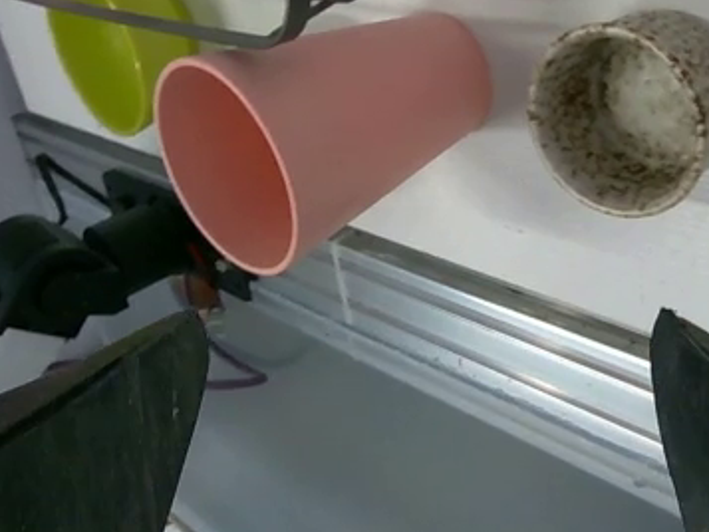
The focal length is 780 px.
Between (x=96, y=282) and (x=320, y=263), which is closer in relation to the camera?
(x=320, y=263)

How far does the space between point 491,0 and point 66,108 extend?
519 mm

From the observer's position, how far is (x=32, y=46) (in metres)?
0.73

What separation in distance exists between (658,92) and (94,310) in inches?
17.51

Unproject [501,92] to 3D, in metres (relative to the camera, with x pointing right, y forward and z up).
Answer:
(0.067, 0.348, 0.079)

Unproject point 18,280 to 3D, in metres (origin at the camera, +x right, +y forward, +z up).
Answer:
(-0.224, 0.557, -0.009)

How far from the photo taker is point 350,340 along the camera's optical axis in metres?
0.54

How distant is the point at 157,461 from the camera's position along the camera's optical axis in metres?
0.13

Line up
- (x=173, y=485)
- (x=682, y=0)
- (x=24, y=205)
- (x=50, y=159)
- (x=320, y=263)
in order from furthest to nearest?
1. (x=24, y=205)
2. (x=50, y=159)
3. (x=320, y=263)
4. (x=682, y=0)
5. (x=173, y=485)

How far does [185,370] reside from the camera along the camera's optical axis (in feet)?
0.48

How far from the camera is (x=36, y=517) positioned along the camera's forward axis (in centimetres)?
9.8

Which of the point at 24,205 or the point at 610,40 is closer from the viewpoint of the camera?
the point at 610,40

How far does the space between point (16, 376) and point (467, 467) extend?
32.5 cm

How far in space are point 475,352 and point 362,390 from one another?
13.8cm

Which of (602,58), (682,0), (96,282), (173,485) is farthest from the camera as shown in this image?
(96,282)

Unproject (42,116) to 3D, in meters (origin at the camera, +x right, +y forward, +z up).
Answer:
(-0.303, 0.802, 0.148)

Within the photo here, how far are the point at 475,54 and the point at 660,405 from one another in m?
0.24

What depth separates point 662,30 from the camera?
251 millimetres

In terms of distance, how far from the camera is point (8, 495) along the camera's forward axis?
92 mm

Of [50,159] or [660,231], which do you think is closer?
[660,231]

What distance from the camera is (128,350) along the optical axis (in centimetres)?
12.6

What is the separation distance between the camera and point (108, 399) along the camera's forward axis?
0.378 feet

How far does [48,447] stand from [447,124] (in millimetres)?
258
